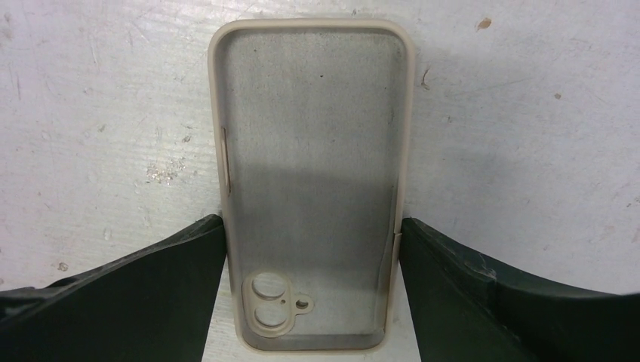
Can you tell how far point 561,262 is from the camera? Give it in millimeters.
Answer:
Approximately 156 millimeters
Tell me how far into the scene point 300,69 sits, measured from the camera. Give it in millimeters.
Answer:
Approximately 130 millimeters
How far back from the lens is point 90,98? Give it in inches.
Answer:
Approximately 5.3 inches
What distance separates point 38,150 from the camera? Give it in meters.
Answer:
Approximately 0.143 meters
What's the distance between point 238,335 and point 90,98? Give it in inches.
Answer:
Approximately 5.1 inches
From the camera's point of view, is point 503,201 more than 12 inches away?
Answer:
No
